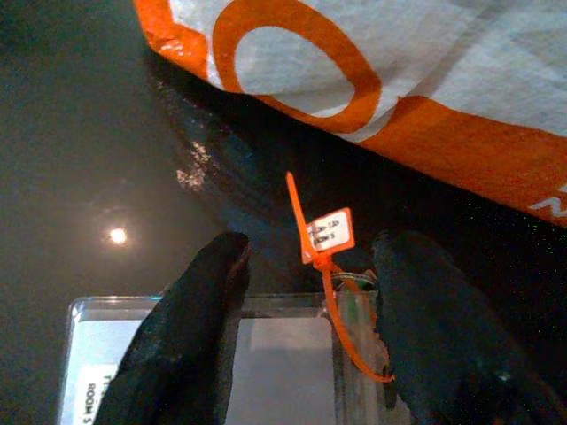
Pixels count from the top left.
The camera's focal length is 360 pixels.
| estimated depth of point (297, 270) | 13.4cm |
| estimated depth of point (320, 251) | 11.7cm |
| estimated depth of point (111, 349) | 10.8cm |
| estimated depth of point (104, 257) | 12.4cm |
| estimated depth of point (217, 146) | 14.7cm |
